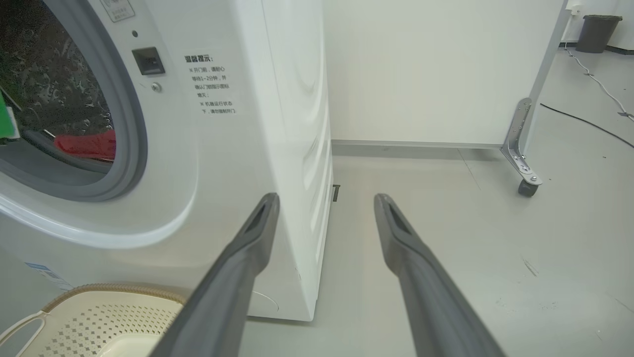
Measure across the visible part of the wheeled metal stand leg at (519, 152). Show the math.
Physical size ≈ 23.6 cm
Opposite edges: (514, 114), (525, 196)
Size in pixels = √((525 − 514)² + (196 − 114)²) = 83 px
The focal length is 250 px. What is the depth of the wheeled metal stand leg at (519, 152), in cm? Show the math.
Depth = focal length × physical size / size in pixels = 250 × 23.6 / 83 = 71.1 cm
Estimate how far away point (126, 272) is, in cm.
38.1
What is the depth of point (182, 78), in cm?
17.9
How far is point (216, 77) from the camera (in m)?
0.177
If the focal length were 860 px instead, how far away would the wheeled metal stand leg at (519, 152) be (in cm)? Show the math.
Depth = focal length × physical size / size in pixels = 860 × 23.6 / 83 = 244.5 cm
